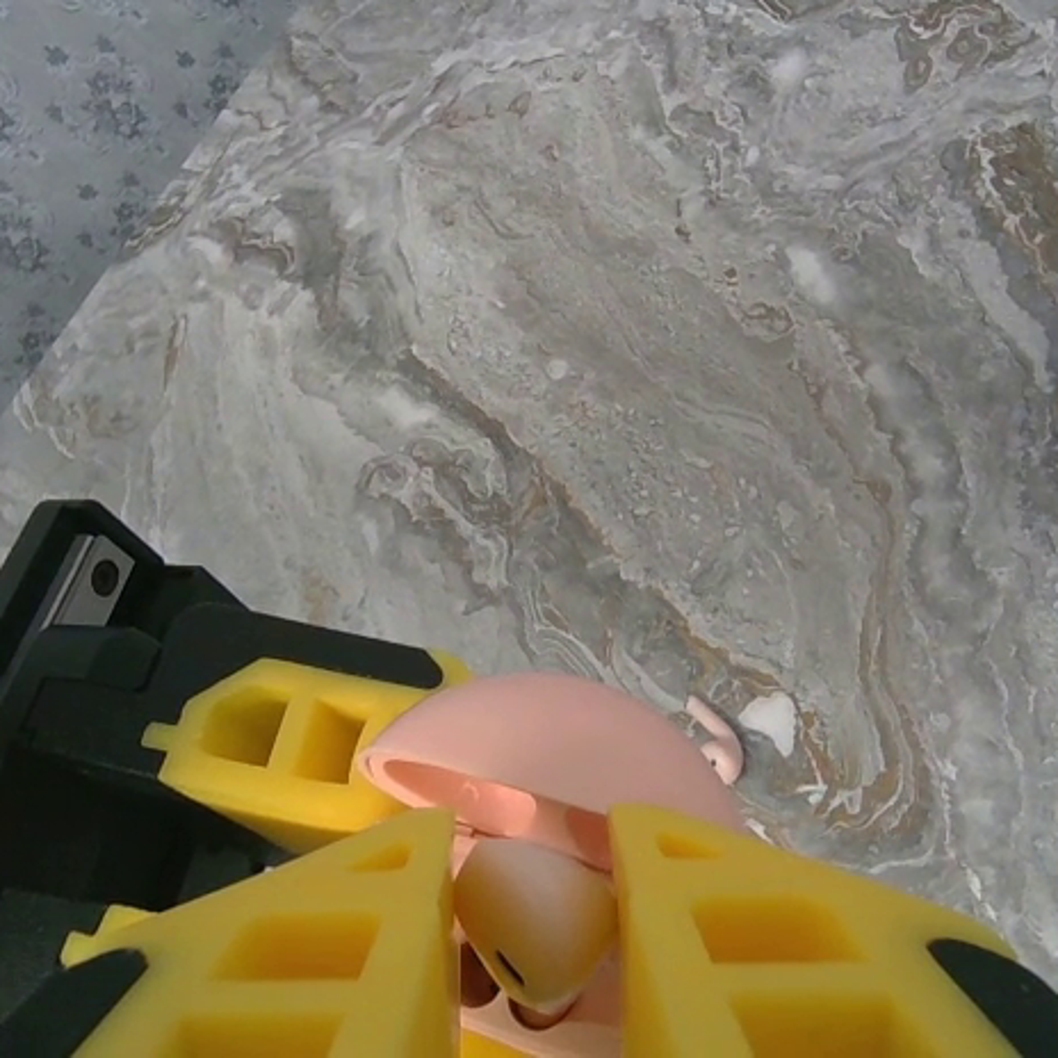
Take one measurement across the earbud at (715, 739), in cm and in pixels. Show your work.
Real size ≈ 3.0 cm
Edges: (689, 699), (738, 773)
Size in the image = √((738 − 689)² + (773 − 699)²) = 89 px
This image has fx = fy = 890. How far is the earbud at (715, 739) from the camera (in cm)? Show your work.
Distance = focal length × real size ÷ size in the image = 890 × 3.0 ÷ 89 = 30.0 cm
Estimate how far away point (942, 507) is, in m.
0.311
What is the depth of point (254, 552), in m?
0.449
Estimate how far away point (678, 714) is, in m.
0.327
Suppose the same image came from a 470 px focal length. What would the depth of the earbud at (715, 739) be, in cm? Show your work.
Distance = focal length × real size ÷ size in the image = 470 × 3.0 ÷ 89 = 15.8 cm
